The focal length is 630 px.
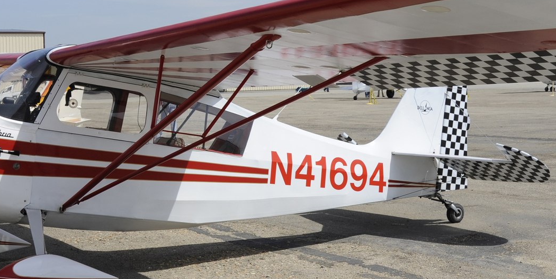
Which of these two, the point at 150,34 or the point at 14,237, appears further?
the point at 14,237

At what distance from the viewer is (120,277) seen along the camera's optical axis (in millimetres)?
5557

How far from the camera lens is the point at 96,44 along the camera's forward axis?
456 centimetres

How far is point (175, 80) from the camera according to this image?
5.56 metres

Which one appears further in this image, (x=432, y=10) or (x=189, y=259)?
(x=189, y=259)

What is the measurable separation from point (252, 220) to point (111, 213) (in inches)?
124

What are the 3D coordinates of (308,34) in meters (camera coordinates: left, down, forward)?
(-0.18, -0.63, 3.83)

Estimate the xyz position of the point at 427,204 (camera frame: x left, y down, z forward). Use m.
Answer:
(-2.14, 0.93, 9.28)

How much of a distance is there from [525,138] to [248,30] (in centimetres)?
1550

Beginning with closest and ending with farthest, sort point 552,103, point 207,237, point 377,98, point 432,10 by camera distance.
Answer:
point 432,10, point 207,237, point 552,103, point 377,98

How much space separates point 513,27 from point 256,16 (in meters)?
1.32

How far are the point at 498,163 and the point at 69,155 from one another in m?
4.40

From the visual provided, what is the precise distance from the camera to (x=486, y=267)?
5.99m

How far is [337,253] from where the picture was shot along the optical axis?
6.48 m

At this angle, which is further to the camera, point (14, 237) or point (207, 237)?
point (207, 237)

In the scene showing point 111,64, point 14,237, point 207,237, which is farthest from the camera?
point 207,237

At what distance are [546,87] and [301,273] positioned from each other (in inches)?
2065

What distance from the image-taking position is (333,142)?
6.52m

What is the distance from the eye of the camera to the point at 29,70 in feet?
16.6

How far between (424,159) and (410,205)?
2022 millimetres

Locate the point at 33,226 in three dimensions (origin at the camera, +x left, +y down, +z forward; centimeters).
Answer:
(192, 69, 486)

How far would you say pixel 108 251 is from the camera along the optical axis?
6.46 metres

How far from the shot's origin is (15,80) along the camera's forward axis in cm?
508
